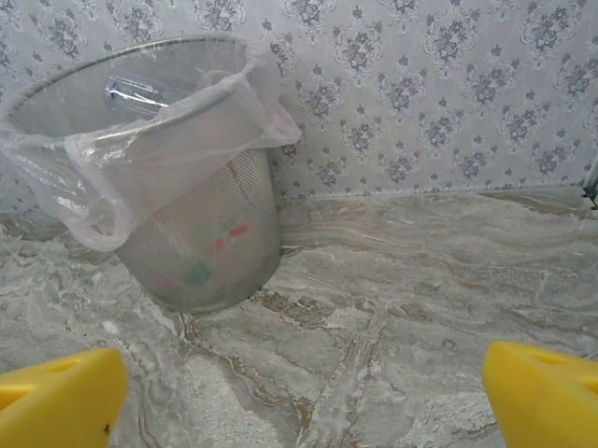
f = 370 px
The distance between the camera and the point at (132,15) comes out to 478 mm.
The distance between the camera and the point at (159,67) comes out to 483 mm.
The distance between the camera and the point at (304,431) comes out to 364 mm.
The distance between the camera and the point at (557,246) comes out to 482 mm.
The distance between the camera and the point at (513,173) comes out to 584 mm.
